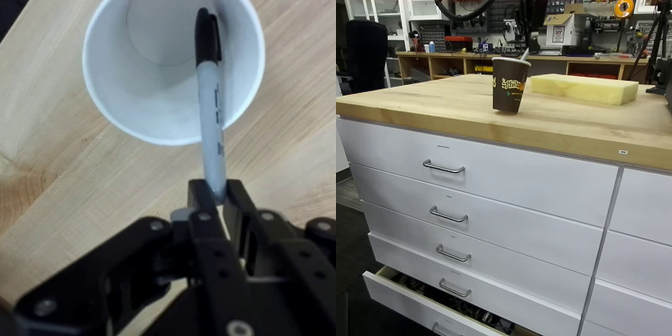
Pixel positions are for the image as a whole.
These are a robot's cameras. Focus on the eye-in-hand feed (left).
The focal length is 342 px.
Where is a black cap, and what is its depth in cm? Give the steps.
Pixel: (208, 41)
Opposite edges: (194, 37), (219, 35)
Size in pixels = sqrt((219 - 194)^2 + (37 - 35)^2) = 25 px
Physical size: about 1.3 cm
Distance from the camera = focal length * physical size / size in pixels = 342 * 1.3 / 25 = 17.8 cm
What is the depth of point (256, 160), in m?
0.301
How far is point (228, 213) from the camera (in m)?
0.159
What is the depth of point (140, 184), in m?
0.327
